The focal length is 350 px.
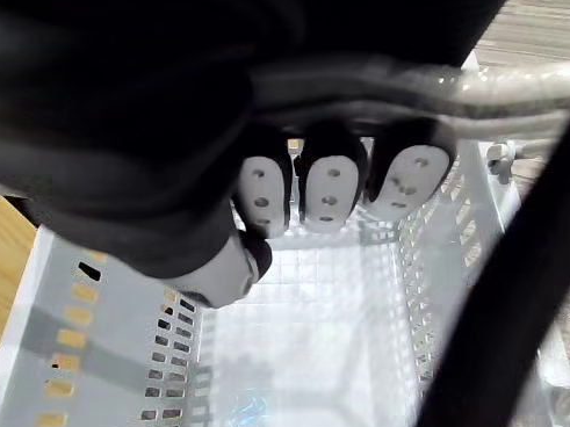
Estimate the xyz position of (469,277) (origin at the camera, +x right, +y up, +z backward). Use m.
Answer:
(0.098, -0.035, -0.190)

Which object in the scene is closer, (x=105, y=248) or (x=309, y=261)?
(x=105, y=248)

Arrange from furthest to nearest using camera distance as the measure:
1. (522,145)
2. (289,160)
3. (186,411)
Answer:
(186,411) → (522,145) → (289,160)

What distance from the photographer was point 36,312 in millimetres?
158

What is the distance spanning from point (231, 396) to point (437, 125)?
12.59 inches

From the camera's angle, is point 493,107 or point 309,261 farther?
point 309,261

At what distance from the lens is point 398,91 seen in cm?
7.3

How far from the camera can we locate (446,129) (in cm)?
7.8

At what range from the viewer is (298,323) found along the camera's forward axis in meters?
0.353

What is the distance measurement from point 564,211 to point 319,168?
45mm

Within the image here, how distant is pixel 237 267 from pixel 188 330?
0.878 ft

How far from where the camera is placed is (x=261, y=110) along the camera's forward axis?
0.076 meters

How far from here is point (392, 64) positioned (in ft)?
0.230

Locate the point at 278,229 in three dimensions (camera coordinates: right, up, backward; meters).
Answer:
(-0.002, -0.005, -0.107)

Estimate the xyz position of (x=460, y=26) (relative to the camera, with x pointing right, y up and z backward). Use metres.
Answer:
(0.030, 0.032, -0.066)

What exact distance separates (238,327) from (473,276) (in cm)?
23.9

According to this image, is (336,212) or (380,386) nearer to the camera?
(336,212)

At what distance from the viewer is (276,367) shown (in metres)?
0.331

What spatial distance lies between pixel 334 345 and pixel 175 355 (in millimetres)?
152

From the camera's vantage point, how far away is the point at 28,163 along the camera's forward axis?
0.168ft

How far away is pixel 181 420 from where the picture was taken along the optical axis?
1.000 feet

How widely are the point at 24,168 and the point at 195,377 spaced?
328 millimetres

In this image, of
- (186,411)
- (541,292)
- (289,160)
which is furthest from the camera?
(186,411)
